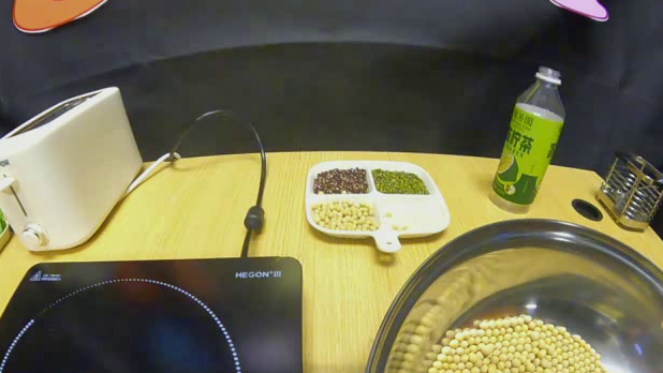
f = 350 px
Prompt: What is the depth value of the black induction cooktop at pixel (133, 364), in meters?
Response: 0.146 meters

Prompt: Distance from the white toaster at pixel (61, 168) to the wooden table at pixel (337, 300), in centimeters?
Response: 30.6 centimeters

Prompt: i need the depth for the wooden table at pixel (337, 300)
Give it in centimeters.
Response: 25.2 centimeters

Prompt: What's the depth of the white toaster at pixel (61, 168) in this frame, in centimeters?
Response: 26.9 centimeters

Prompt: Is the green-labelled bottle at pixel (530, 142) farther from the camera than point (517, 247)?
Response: yes

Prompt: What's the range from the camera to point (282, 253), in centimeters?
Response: 30.2 centimeters

